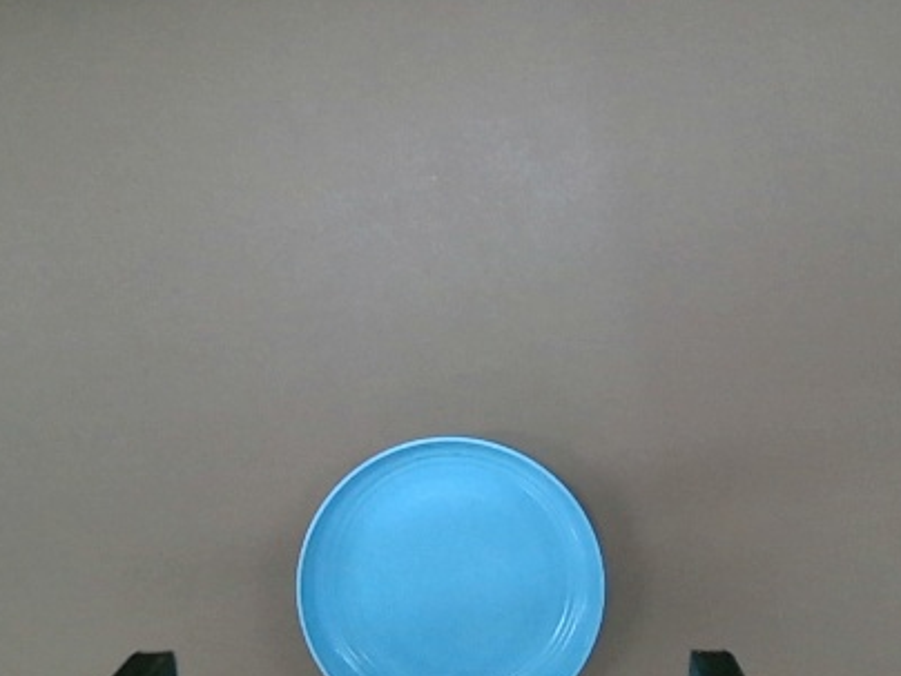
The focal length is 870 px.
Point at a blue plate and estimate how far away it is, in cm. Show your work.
Pixel: (451, 561)
Edges: (297, 588), (603, 588)
Apparent size = 603 − 297 = 306 px
True size ≈ 19.8 cm
Distance from the camera = focal length × true size ÷ apparent size = 870 × 19.8 ÷ 306 = 56.3 cm
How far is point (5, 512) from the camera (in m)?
0.574
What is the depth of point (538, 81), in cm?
56.7
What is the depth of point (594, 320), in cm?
57.3
